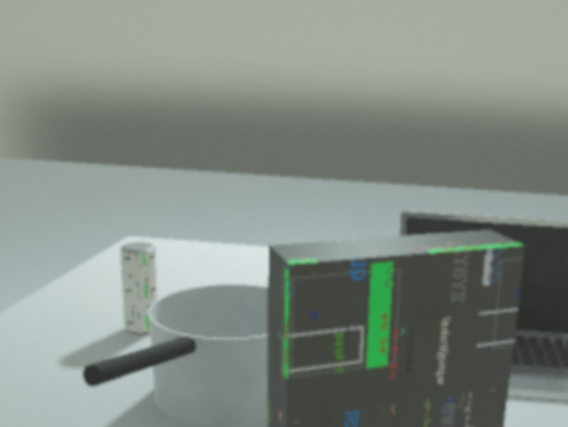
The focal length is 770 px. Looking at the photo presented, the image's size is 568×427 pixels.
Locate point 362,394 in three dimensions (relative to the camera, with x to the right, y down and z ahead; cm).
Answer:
(6.3, 14.6, 61.3)

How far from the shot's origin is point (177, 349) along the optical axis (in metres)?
0.850

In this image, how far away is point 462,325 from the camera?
62.8cm

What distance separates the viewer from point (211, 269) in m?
1.518

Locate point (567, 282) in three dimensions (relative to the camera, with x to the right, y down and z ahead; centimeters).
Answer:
(43.1, 10.4, 114.2)

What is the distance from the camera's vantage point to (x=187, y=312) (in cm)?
105.2

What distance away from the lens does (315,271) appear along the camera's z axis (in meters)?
0.575

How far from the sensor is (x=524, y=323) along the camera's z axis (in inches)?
45.70

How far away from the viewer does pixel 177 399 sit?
91.7 cm

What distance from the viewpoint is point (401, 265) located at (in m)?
0.597

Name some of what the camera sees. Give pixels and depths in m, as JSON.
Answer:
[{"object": "pot", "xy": [205, 366], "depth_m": 0.888}, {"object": "can", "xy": [138, 284], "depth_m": 1.168}, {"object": "box", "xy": [386, 398], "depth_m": 0.621}]
